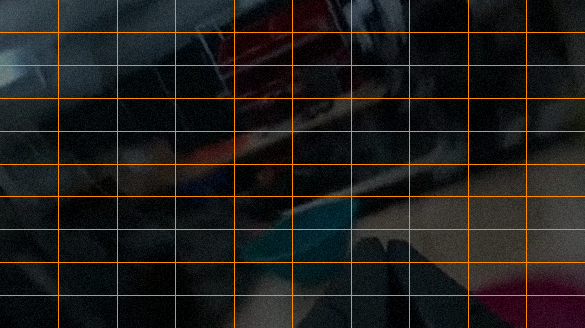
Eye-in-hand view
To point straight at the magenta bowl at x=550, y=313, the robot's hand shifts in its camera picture down.
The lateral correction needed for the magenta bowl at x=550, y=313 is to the right.
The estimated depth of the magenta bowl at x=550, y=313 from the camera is 13.9 inches.
